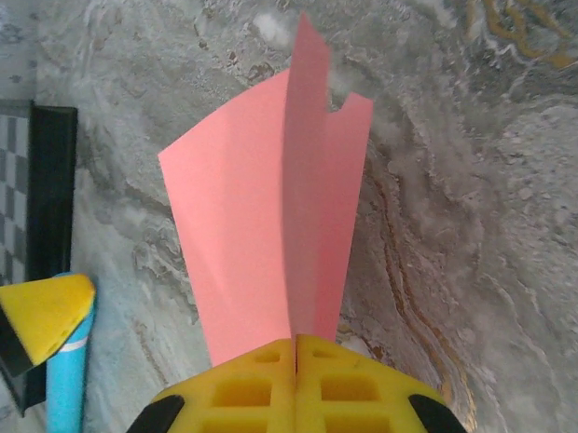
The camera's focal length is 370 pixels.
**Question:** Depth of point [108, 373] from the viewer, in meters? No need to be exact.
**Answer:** 0.36 meters

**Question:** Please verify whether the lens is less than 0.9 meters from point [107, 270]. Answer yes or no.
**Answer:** yes

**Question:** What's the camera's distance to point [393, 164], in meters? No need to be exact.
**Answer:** 0.16 meters

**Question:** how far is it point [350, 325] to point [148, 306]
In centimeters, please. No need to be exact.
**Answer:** 20 centimeters

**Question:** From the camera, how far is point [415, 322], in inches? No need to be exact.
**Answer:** 6 inches

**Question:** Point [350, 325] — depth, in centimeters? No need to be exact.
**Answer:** 17 centimeters

